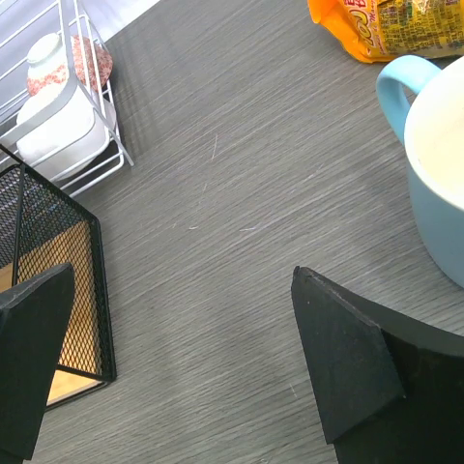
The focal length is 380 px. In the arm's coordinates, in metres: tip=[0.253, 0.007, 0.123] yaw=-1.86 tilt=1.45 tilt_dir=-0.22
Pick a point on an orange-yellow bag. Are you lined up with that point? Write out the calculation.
Orange-yellow bag: pixel (375, 29)
Going straight down, the gripper lands at: (274, 346)
Offset right in the image ≈ 0.110 m
Offset up in the image ≈ 0.195 m
Image right, in the arm's axes = (cos(yaw), sin(yaw)) = (cos(-1.86), sin(-1.86)) = (-0.285, -0.958)
Image up, in the arm's axes = (-sin(yaw), cos(yaw)) = (0.958, -0.285)
Move = offset right × image right + offset up × image up = 0.110 × (-0.285, -0.958) + 0.195 × (0.958, -0.285) = (0.155, -0.161) m
Target = tip + move = (0.253, 0.007) + (0.155, -0.161) = (0.408, -0.154) m
Distance to move = √(0.155² + (-0.161)²) = 0.223 m
Lined up (within 0.02 m)? 0.223 ≥ 0.02, so no
